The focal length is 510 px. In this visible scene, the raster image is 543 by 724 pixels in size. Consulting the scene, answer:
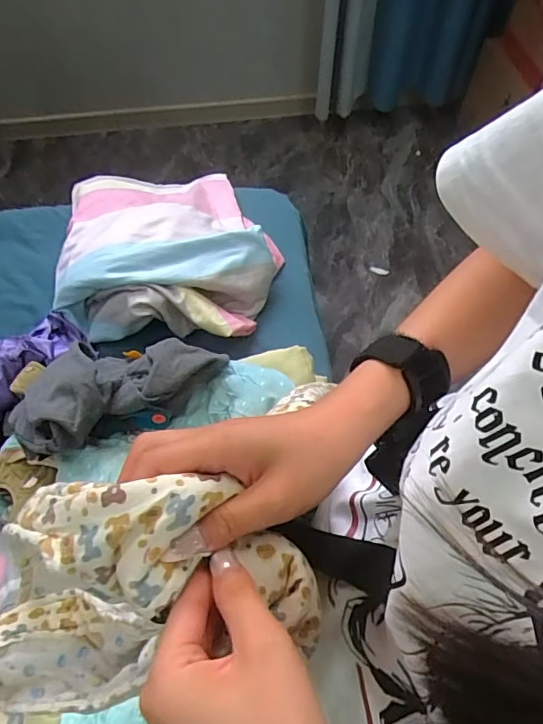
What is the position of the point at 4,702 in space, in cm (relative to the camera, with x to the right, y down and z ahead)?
(-17.0, 21.7, 32.3)

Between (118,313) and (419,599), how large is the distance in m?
0.747

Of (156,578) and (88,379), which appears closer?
(156,578)

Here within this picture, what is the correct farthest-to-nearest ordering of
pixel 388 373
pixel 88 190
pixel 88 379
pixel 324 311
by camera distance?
pixel 324 311
pixel 88 190
pixel 88 379
pixel 388 373

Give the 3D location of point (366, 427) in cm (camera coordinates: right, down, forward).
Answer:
(5.2, 3.6, 27.9)

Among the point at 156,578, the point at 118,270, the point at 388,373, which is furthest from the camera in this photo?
the point at 118,270

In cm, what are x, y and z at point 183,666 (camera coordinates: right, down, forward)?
(-3.7, 12.8, 21.3)

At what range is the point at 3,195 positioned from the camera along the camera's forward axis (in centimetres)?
170.4

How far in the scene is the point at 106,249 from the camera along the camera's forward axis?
0.851 metres

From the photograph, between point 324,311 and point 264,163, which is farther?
point 264,163

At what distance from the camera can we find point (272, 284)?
973mm

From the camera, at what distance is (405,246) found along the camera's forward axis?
1656 millimetres

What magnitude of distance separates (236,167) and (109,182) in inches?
31.79

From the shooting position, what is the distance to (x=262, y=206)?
104.6 centimetres

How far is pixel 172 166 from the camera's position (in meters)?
1.696

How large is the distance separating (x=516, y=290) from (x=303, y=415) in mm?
170

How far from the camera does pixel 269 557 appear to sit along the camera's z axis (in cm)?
26.6

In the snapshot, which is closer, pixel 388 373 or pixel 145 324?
pixel 388 373

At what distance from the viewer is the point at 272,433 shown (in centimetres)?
26.0

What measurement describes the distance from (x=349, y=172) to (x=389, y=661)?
173.7cm

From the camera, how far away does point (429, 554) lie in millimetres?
227

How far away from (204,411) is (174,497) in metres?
0.450

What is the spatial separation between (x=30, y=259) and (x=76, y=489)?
887 mm
